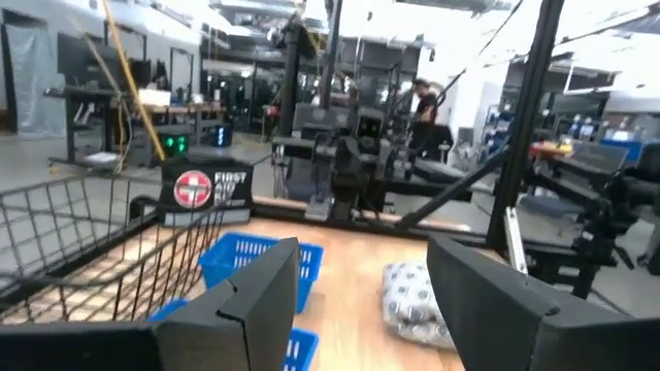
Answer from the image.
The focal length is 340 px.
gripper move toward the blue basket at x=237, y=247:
15.6 cm to the left / 20.2 cm down / 34.9 cm forward.
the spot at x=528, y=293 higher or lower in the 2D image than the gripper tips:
Lower.
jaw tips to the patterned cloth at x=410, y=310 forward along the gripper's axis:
22.4 cm.
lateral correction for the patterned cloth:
8.1 cm to the right.
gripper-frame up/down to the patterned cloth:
21.3 cm down.
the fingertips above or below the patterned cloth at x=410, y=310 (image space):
Above.
